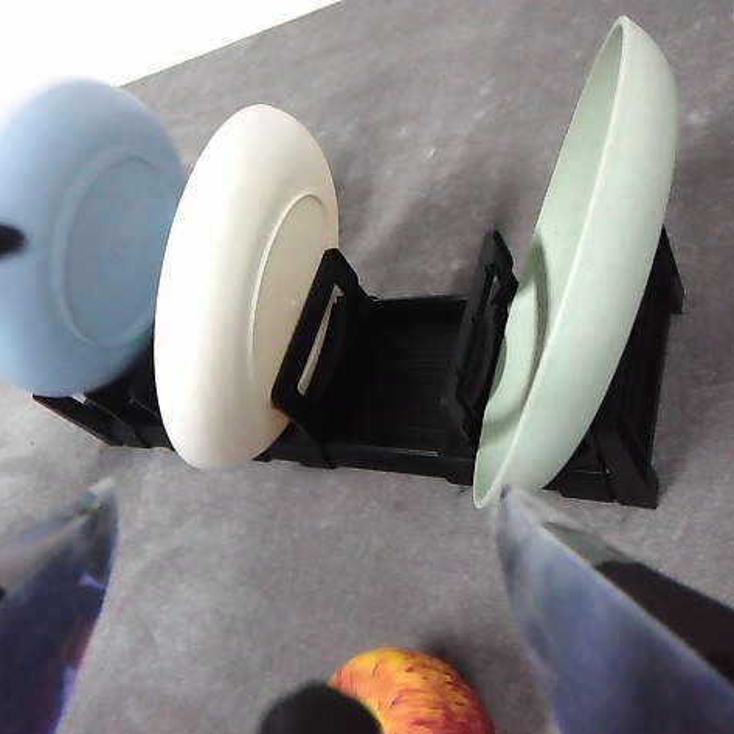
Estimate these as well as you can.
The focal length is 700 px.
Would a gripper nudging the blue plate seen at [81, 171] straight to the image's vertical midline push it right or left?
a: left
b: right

b

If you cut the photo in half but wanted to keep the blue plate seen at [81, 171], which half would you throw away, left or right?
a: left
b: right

b

